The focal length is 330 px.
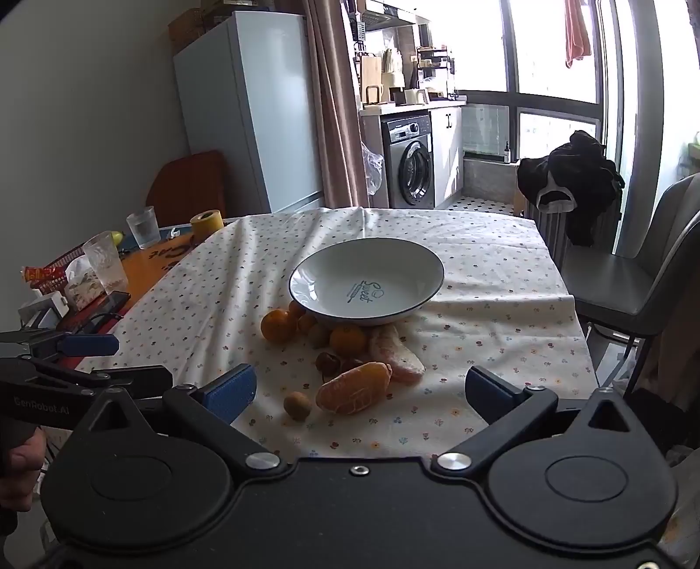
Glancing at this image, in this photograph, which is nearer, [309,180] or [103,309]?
[103,309]

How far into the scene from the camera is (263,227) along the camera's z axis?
728 mm

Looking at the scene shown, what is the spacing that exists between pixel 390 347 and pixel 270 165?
108.0 centimetres

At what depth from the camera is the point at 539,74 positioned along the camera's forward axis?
6.453 feet

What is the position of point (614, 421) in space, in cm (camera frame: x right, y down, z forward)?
(6.9, 3.6, 6.3)

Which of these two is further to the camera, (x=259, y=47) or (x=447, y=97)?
(x=447, y=97)

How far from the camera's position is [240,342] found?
0.398 meters

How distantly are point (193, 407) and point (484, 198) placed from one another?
10.061 ft

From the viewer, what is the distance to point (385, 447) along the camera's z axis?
26.2 cm

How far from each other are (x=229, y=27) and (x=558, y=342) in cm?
136.6

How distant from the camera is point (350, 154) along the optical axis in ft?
4.761

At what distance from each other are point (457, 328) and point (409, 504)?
352 millimetres

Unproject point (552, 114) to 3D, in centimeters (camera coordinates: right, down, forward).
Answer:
(162.7, -146.2, 209.7)

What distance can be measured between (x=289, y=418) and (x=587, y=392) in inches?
12.08

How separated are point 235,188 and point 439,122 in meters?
1.691

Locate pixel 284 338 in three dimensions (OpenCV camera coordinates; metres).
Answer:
(-0.089, 0.059, 0.380)

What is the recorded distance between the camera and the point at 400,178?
6.381ft

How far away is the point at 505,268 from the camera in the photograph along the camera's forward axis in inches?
18.56

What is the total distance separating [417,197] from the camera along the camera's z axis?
215.5 cm

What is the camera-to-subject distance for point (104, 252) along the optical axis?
514 mm

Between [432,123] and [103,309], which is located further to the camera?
[432,123]

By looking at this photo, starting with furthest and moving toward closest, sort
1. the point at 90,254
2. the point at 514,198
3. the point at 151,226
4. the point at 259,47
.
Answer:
the point at 514,198
the point at 259,47
the point at 151,226
the point at 90,254

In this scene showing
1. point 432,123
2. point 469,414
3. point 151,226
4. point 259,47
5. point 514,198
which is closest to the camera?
point 469,414
